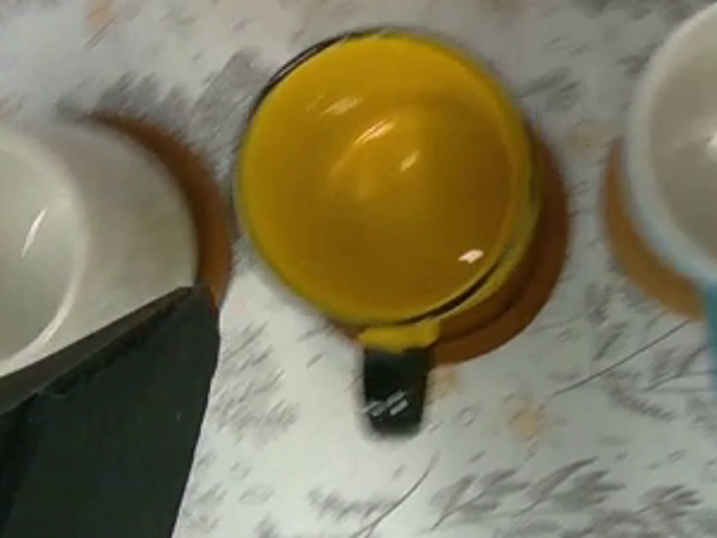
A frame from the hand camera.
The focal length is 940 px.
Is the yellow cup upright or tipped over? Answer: The yellow cup is upright.
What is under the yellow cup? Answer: A round brown coaster is under the yellow cup.
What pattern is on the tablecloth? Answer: Grey leafy sprigs on white
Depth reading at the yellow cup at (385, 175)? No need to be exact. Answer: The yellow cup at (385, 175) sits about 358 millimetres away.
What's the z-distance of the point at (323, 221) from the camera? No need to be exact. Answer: The depth is 347 millimetres.
